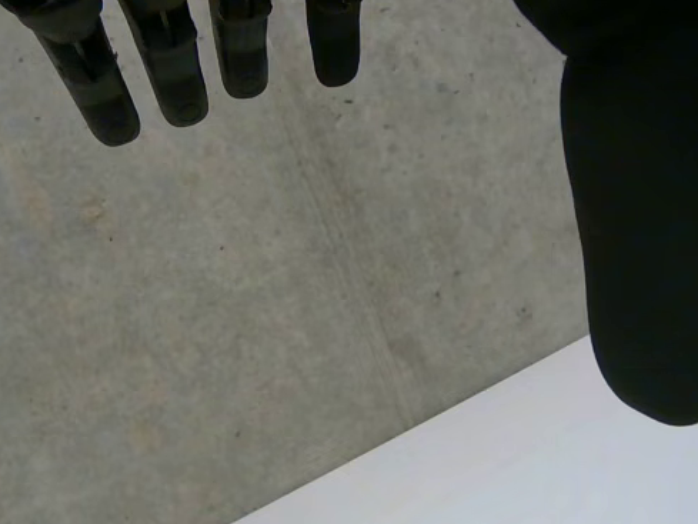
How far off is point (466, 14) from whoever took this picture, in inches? 29.2
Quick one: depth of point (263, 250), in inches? 26.9
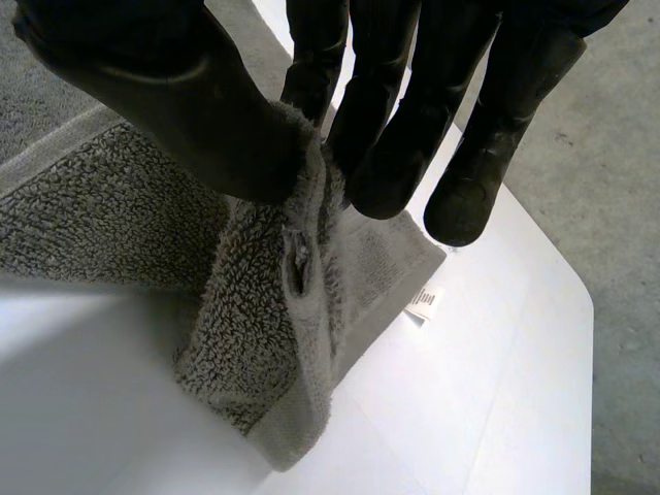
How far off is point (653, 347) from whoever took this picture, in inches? 25.2
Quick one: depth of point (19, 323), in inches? 6.2
